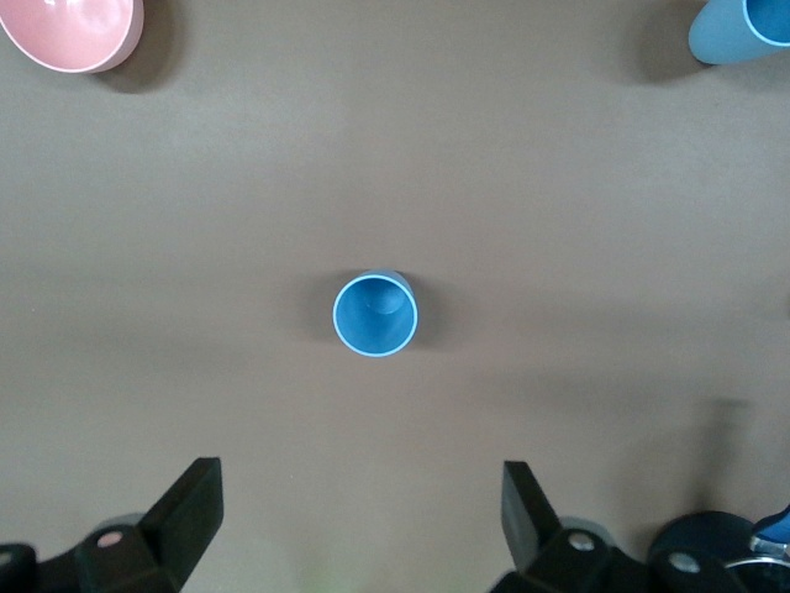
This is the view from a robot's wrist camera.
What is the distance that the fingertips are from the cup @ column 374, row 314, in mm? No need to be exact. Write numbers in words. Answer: three hundred eighty millimetres
